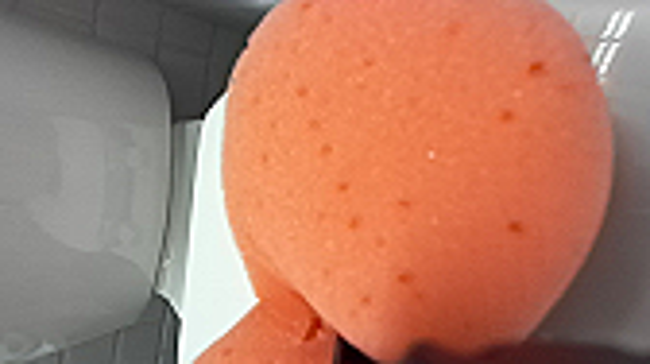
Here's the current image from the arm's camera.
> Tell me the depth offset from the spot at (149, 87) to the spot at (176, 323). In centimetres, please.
31.1
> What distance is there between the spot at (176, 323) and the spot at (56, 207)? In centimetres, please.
44.7
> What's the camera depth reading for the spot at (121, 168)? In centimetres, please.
33.4
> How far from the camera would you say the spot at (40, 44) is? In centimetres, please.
31.0
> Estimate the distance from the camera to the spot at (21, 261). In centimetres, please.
30.3
